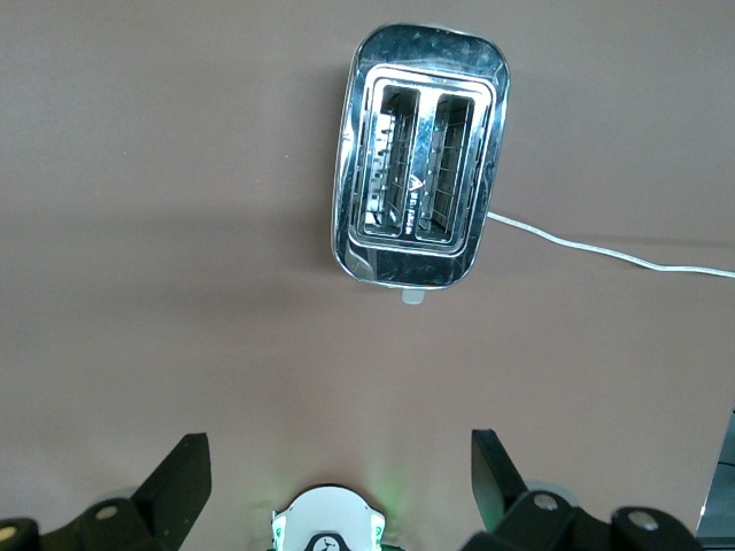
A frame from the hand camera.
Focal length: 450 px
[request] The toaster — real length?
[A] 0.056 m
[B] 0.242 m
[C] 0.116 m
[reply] [B]
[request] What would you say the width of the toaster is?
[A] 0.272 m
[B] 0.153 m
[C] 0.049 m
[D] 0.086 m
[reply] [B]
